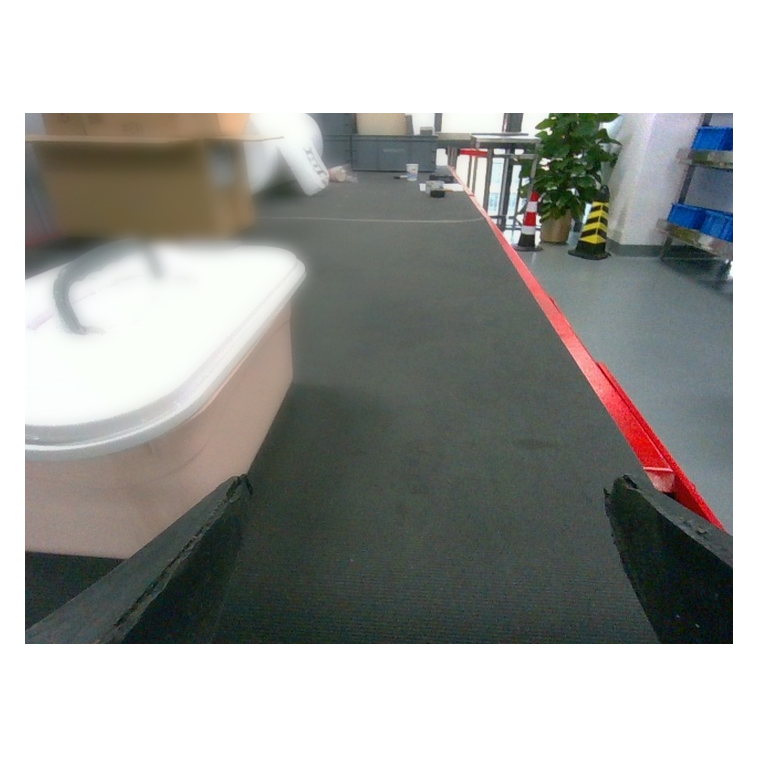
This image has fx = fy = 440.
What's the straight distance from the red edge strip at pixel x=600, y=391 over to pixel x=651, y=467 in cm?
~14.1 centimetres
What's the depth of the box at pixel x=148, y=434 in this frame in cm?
~23.3 centimetres
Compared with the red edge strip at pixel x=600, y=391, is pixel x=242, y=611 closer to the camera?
Yep
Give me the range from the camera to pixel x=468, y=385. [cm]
~56.4 centimetres
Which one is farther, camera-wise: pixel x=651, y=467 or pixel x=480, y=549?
Pixel x=651, y=467
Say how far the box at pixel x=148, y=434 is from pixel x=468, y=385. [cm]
~40.3 centimetres
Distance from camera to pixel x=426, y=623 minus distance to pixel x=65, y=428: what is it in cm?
~8.1 centimetres
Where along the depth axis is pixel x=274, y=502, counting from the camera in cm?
~38.8 centimetres
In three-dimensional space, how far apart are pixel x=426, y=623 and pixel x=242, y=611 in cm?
~12.8 centimetres
